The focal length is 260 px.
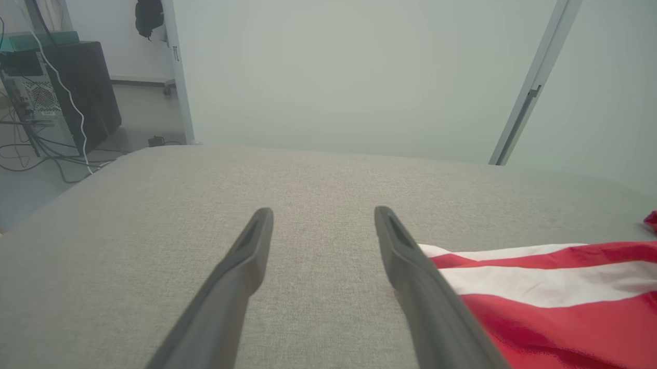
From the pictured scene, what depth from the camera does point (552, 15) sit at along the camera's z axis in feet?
2.186

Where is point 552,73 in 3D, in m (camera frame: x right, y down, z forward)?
(0.656, -0.328, 0.732)

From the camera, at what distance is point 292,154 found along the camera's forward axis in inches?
18.30

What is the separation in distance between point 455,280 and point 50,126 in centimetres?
159.9

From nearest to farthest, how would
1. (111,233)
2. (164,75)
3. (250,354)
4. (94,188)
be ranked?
(250,354) < (111,233) < (94,188) < (164,75)

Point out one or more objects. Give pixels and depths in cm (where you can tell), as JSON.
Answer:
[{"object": "computer tower", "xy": [77, 95]}, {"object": "bare grey cushion", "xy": [318, 174], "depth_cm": 39.9}, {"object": "garment", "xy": [556, 304], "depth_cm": 21.4}]

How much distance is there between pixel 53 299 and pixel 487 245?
0.416 meters

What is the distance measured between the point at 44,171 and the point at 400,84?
1642 mm

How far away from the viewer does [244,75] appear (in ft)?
2.397

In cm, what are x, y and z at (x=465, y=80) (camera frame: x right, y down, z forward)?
(39.6, -30.1, 74.1)

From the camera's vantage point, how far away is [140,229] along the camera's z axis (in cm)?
26.5

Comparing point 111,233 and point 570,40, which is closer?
point 111,233

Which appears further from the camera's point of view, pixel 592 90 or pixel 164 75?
pixel 164 75

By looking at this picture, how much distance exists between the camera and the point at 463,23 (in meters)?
0.673

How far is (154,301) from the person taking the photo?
0.197 metres

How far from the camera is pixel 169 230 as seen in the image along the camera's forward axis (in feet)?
0.872

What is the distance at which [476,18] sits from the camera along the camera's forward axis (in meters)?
0.668

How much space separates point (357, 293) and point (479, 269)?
12.1 centimetres
